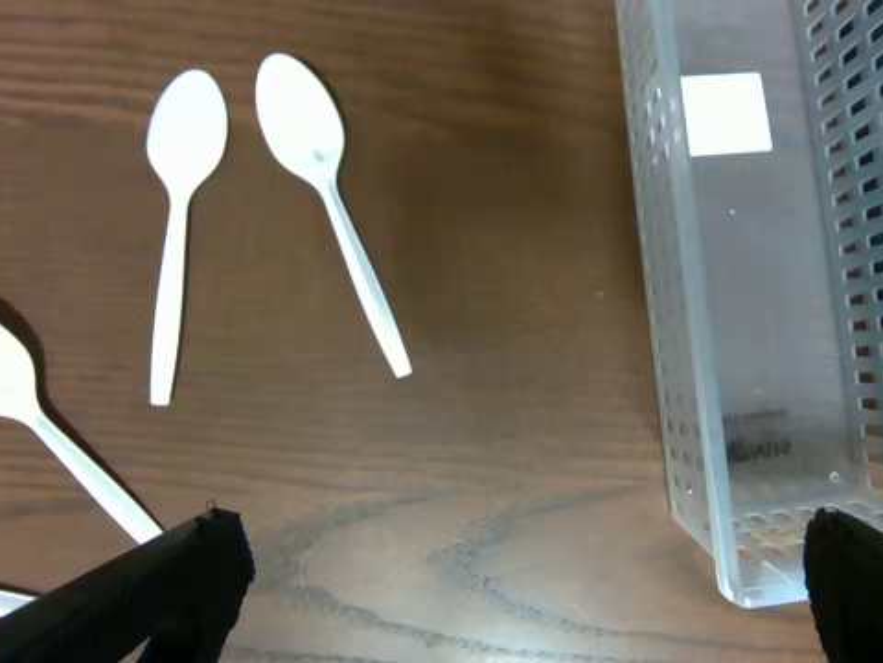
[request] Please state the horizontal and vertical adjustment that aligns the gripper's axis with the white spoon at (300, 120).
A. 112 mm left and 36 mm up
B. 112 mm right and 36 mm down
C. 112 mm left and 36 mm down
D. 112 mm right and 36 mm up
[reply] A. 112 mm left and 36 mm up
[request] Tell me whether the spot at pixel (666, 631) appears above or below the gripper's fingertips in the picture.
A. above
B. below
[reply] B. below
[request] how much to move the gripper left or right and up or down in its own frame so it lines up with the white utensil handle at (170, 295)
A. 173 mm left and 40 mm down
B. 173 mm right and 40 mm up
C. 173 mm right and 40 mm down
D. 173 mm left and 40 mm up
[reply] A. 173 mm left and 40 mm down
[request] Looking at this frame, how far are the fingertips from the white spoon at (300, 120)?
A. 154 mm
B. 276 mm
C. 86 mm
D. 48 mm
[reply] B. 276 mm
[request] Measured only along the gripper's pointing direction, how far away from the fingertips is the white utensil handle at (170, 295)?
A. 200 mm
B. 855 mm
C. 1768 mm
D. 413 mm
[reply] A. 200 mm
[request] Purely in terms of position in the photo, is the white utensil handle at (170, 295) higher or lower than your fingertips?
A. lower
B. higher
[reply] B. higher
